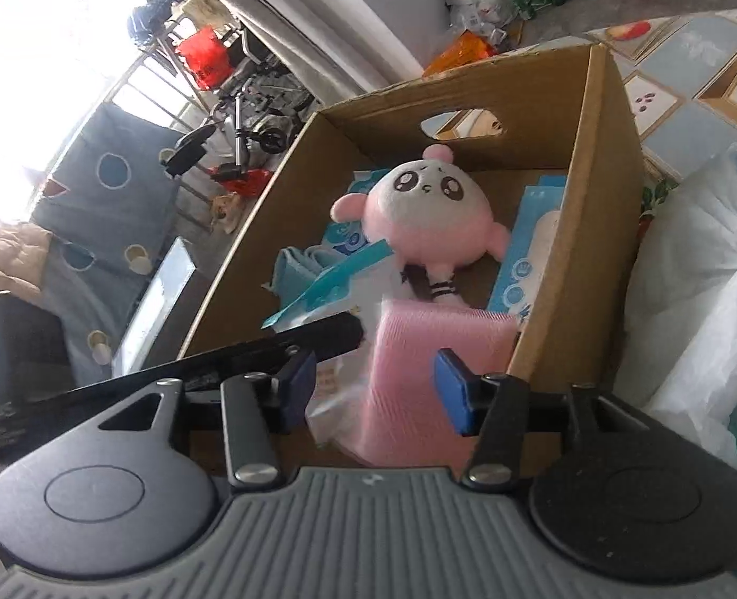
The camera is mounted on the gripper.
So how far away from us is the surface at (472,177) in this picture? A rough figure will do. Write numbers in words.
Answer:
Thirty-five centimetres
Compare the depth of the surface at (692,258) and the surface at (517,422). Which is farther?
Answer:
The surface at (692,258)
Check whether the distance from the camera to the surface at (280,239) exceeds 80 centimetres. Reply YES or NO.
Answer:
NO
